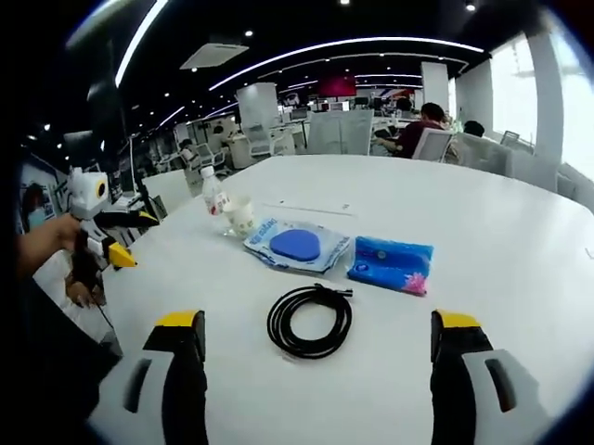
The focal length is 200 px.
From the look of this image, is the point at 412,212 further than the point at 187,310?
Yes

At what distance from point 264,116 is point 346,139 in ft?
16.714

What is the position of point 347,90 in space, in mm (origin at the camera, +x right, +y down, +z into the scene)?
(598, -2307, 2705)

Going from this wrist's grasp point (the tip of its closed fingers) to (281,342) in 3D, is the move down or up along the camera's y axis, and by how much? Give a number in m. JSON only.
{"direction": "down", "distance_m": 0.102}

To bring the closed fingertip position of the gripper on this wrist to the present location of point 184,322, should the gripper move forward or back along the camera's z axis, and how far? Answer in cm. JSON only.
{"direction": "back", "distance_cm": 4.8}

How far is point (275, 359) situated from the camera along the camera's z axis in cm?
21.5

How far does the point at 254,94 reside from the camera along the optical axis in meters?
4.697

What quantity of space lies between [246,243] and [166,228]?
1.445 feet

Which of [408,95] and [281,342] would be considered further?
[408,95]

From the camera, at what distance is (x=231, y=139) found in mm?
3794

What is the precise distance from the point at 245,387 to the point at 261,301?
0.491 ft

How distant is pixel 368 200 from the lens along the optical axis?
553mm

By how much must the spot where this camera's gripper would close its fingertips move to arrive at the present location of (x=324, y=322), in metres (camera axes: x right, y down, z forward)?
(0.006, 0.084, 0.132)

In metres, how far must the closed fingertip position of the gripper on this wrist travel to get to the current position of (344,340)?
0.147

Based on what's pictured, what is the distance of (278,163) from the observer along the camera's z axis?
1.068m

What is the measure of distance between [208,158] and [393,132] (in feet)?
12.275

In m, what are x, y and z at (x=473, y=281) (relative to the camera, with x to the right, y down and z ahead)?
(0.295, 0.101, 0.257)

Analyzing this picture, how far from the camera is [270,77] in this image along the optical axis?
4.783 m

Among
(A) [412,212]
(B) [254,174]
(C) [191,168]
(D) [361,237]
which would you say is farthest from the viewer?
(C) [191,168]

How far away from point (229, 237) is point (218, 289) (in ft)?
0.580

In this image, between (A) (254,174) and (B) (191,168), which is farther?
(B) (191,168)

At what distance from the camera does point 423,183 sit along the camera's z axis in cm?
62.7

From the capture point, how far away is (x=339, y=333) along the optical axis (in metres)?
0.234

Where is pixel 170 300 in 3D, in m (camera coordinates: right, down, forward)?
(-0.296, 0.156, 0.307)

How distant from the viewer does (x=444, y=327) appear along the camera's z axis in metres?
0.071

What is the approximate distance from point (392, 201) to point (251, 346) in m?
0.502

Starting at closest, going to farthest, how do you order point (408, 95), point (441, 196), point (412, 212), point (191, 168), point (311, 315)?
1. point (311, 315)
2. point (412, 212)
3. point (441, 196)
4. point (191, 168)
5. point (408, 95)
